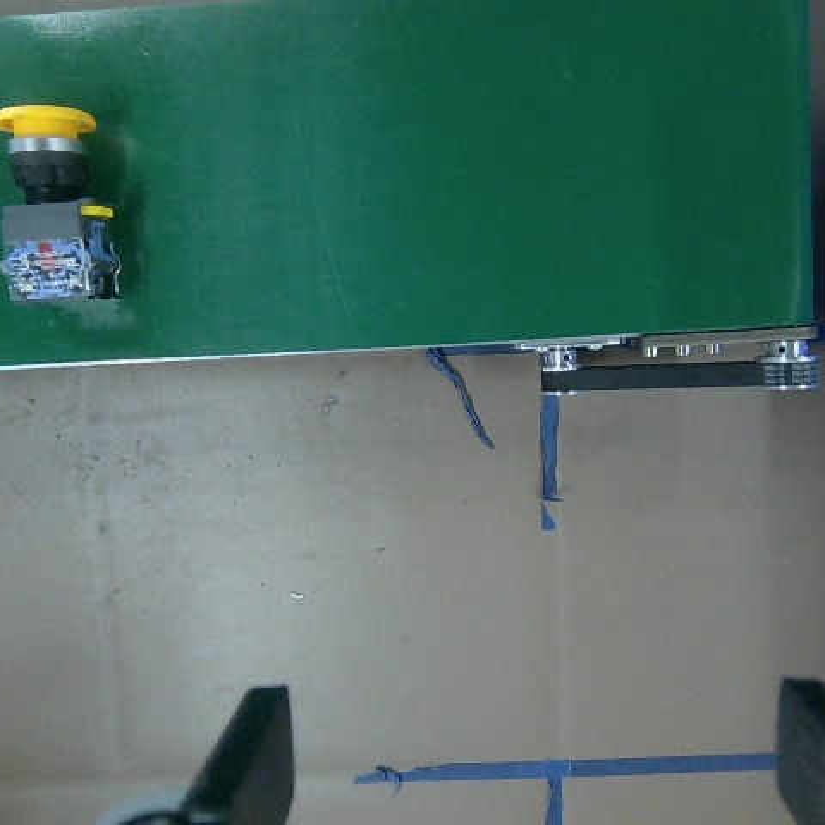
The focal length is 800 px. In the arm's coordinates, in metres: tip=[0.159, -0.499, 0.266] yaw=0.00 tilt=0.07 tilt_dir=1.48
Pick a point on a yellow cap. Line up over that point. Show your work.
Yellow cap: pixel (30, 121)
Going straight down, the gripper lands at: (492, 498)
Error right in the picture ≈ -0.191 m
Error up in the picture ≈ 0.177 m
Picture right, in the arm's axes = (cos(yaw), sin(yaw)) = (cos(0.00), sin(0.00)) = (1.000, 0.000)
Picture up, in the arm's axes = (-sin(yaw), cos(yaw)) = (0.000, 1.000)
Move = error right × picture right + error up × picture up = -0.191 × (1.000, 0.000) + 0.177 × (0.000, 1.000) = (-0.191, 0.177) m
New position = tip + move = (0.159, -0.499) + (-0.191, 0.177) = (-0.032, -0.322) m
Distance to move = √((-0.191)² + 0.177²) = 0.260 m
Lined up to begin with (within 0.02 m)? 0.260 ≥ 0.02, so no
